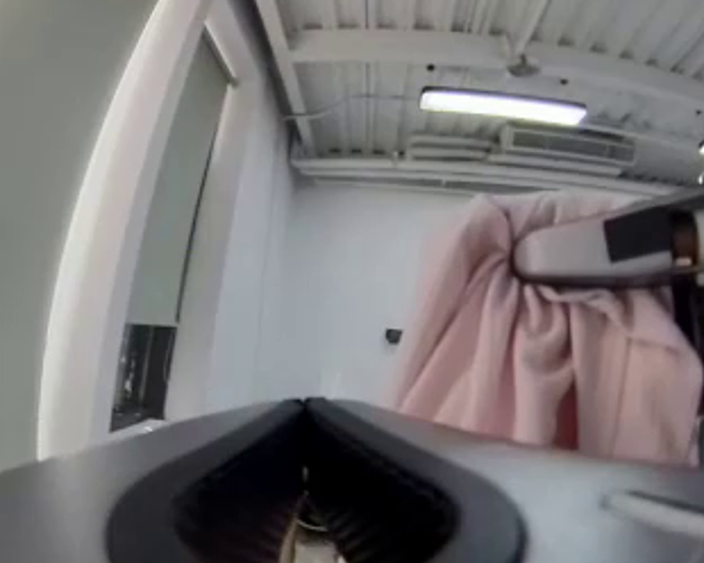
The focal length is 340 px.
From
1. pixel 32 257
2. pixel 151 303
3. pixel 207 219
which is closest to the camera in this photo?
pixel 32 257

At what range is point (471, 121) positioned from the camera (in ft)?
8.606

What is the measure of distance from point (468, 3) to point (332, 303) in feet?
8.097

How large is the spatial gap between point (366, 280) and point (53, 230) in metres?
2.543

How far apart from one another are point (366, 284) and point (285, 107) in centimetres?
167.5

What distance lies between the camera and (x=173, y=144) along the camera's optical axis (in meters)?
1.356

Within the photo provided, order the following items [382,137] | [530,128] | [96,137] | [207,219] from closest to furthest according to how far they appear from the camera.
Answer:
1. [96,137]
2. [207,219]
3. [530,128]
4. [382,137]

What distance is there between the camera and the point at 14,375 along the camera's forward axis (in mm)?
683

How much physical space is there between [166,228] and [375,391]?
7.337 ft

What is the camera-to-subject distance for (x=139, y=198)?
3.031 ft

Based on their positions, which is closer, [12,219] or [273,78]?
[12,219]

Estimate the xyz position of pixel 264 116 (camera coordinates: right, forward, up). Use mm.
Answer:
(-552, 2014, 1075)

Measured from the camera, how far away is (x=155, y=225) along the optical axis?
1335 mm

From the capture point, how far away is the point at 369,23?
67.36 inches

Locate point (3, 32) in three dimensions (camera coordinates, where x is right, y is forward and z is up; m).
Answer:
(-0.836, 0.436, 0.595)

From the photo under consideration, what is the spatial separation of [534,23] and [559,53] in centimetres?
47.7

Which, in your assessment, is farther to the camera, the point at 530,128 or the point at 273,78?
the point at 530,128

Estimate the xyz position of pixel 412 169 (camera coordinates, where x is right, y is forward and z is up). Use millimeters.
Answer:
(525, 2801, 937)

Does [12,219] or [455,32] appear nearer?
[12,219]

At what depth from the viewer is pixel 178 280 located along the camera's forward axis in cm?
160.4

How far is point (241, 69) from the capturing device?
1718 millimetres

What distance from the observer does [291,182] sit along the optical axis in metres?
2.945

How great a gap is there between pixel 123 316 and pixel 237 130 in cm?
132.8
